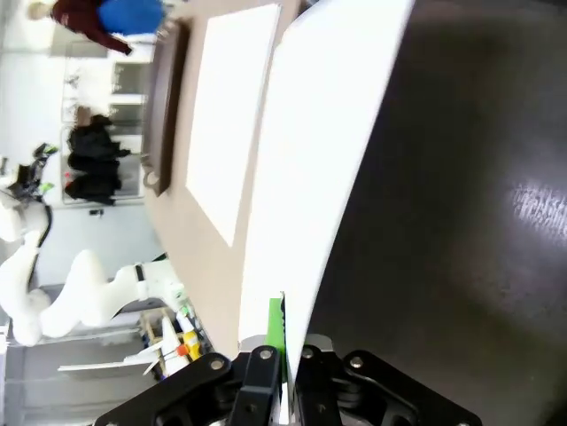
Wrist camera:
<question>Estimate how far the dark tray at column 461, row 177 lies from point column 358, row 296 in the physical scene.</question>
<answer>Approx. 0.113 meters.</answer>
<question>What's the distance to point column 358, row 296 from the camera position?</question>
<answer>Approx. 0.222 meters.</answer>
<question>How far off is the dark tray at column 461, row 177 from whoever took this picture?</question>
<answer>Approx. 0.150 meters.</answer>
<question>How far is point column 217, row 358 from where the picture was taken?</question>
<answer>Approx. 0.100 meters.</answer>
<question>What's the camera depth reading for point column 470, row 79?</question>
<answer>Approx. 0.136 meters.</answer>
<question>I want to know how far point column 336, row 289 is from the camera.</question>
<answer>Approx. 0.242 meters.</answer>
<question>farther from camera: point column 125, row 67 or point column 429, row 92?</question>
<answer>Point column 125, row 67.</answer>
<question>What is the distance between point column 427, row 227 and point column 336, row 289, measured point to point?</question>
<answer>Approx. 0.096 meters.</answer>
